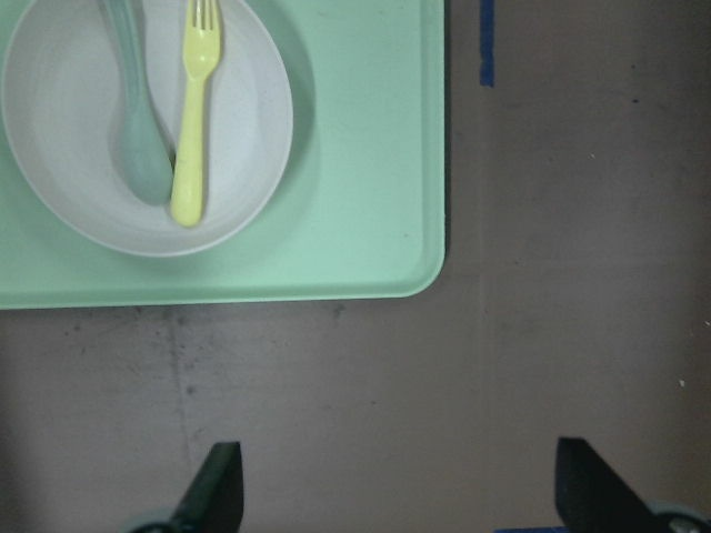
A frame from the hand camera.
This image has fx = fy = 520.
From the lens, the off-white plate located at (62, 100) is about 0.362 m away.
Centering the tool tip on the fork handle located at (189, 182) calls for a sideways translation of 0.134 m to the left.
In the gripper's frame, the off-white plate located at (62, 100)'s up/down displacement from the approach line is 0.154 m up.
Lining the jaws up with the grey-green spoon located at (147, 167) requires a translation of 0.165 m to the left and 0.108 m up.
For pointing at the fork handle located at (189, 182), the required shift in the wrist image is up.
